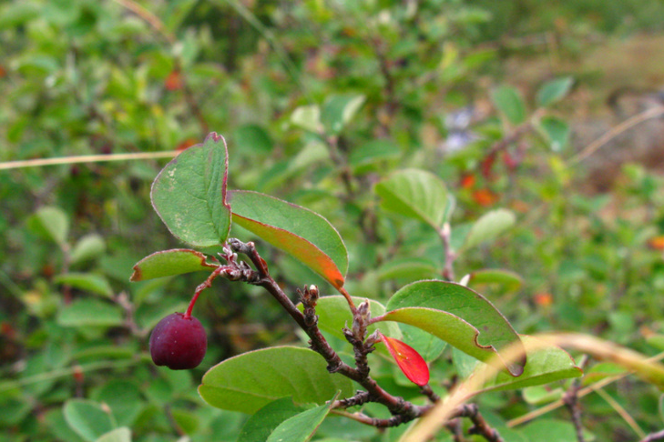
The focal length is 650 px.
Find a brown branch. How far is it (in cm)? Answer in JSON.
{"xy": [317, 335], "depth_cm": 8.8}
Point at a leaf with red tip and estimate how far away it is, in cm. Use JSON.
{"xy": [457, 318], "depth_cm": 8.5}
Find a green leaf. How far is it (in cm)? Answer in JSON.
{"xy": [270, 379], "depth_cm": 9.9}
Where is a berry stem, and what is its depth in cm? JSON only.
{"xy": [202, 288], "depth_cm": 8.5}
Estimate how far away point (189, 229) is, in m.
0.088
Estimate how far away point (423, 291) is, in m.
0.095
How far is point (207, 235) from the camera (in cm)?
8.8
